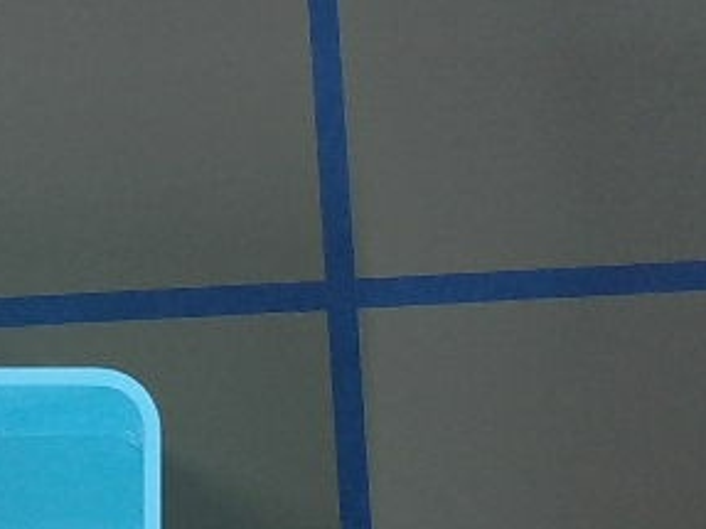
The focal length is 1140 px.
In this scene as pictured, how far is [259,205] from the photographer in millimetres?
394

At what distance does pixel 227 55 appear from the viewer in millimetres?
402

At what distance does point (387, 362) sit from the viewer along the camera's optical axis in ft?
1.276

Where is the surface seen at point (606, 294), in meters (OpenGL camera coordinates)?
(0.085, -0.011, -0.401)

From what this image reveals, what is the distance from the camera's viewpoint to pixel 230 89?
40.0 centimetres

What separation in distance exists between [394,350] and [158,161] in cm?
10.4

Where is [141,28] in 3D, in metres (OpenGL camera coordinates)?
(-0.074, 0.083, -0.401)

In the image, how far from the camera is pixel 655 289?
1.322 ft

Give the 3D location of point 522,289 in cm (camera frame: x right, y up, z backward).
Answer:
(5.7, -0.9, -39.8)

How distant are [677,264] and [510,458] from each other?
3.47 inches

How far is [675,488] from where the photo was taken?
391 mm

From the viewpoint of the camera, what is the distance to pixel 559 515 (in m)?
0.385

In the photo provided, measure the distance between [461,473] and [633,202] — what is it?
11.0cm

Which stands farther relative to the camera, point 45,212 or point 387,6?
point 387,6

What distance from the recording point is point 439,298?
15.54 inches

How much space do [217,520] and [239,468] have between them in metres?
0.019

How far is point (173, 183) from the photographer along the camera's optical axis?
39.3cm

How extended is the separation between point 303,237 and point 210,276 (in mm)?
35
